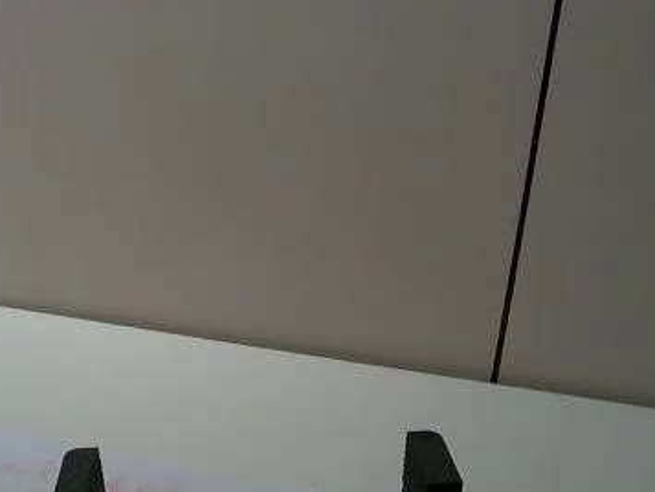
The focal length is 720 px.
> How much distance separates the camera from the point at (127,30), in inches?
Around 19.2 inches.
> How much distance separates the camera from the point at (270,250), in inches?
Around 20.9 inches.
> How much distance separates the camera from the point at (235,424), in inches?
Around 17.8 inches.
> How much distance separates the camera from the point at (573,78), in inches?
Around 18.1 inches.
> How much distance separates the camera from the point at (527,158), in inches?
Around 18.9 inches.
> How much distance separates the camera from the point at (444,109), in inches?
Around 18.8 inches.
